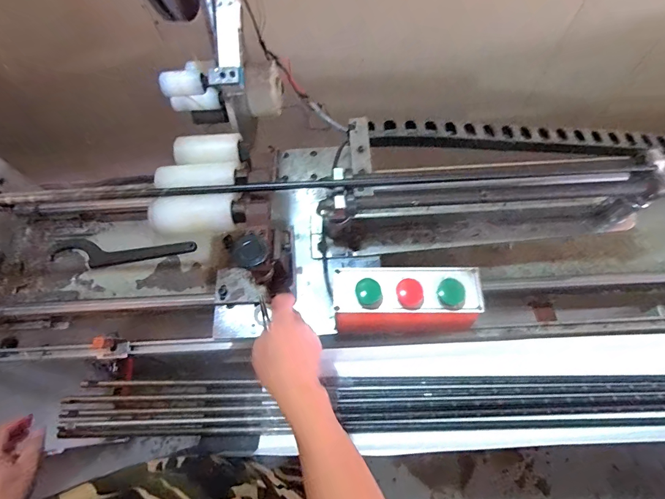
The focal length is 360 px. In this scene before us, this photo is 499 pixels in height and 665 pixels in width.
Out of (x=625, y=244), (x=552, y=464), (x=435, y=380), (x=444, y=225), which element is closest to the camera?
(x=435, y=380)

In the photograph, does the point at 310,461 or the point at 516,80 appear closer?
the point at 310,461

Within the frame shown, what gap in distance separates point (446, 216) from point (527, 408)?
0.337m

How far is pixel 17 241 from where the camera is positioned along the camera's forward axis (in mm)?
805

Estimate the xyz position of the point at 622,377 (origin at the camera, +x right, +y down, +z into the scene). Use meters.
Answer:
(0.450, 0.199, 0.562)

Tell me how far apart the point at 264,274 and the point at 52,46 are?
96.1cm

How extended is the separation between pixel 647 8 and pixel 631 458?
130.1cm

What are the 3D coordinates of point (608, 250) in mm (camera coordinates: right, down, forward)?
(558, 2, 733)

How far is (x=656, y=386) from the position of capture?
553 millimetres

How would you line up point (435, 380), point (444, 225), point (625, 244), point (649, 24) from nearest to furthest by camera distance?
point (435, 380) → point (444, 225) → point (625, 244) → point (649, 24)

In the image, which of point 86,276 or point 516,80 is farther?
point 516,80

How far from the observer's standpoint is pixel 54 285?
758 millimetres

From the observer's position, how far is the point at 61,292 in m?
0.754

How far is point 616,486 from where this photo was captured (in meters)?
1.090

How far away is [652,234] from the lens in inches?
30.01

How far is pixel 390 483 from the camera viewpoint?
44.73 inches

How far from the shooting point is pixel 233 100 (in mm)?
683

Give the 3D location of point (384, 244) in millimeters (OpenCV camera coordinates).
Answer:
(95, -10, 663)

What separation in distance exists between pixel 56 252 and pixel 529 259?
100.2 centimetres

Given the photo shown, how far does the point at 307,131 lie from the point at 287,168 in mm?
130

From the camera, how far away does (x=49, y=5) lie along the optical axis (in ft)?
2.732

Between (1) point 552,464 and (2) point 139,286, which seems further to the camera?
(1) point 552,464

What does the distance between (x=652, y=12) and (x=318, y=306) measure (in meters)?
1.250
